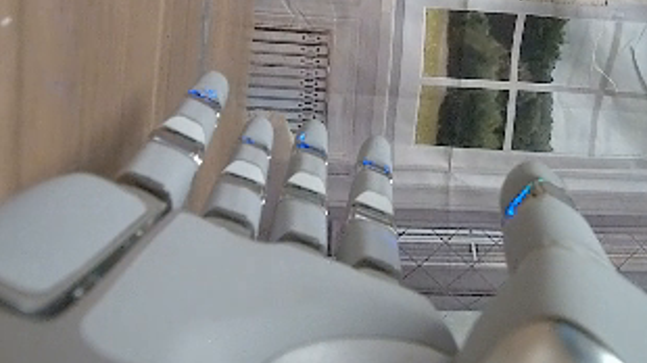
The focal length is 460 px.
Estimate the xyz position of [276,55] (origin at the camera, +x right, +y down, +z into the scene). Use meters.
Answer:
(-0.059, -0.148, 0.571)

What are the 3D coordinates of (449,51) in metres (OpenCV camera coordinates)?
(0.162, -0.157, 0.586)

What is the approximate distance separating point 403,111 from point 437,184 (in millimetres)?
103

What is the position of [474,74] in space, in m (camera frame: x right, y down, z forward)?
(0.197, -0.131, 0.596)

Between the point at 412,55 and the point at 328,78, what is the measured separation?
0.111m

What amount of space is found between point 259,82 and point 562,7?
39.3 cm

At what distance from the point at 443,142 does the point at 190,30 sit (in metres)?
0.425

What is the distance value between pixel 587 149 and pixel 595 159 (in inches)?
0.75

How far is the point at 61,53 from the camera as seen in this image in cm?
13.2

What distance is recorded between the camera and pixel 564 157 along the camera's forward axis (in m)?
0.633

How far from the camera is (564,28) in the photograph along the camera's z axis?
0.582 meters

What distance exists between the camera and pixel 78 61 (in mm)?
141

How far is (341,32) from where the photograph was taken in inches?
22.50

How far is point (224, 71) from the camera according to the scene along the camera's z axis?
377mm

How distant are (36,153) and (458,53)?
1.792 feet

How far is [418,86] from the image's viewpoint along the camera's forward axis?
593 millimetres

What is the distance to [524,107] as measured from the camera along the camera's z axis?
61.2 centimetres

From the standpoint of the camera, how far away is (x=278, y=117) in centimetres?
58.8
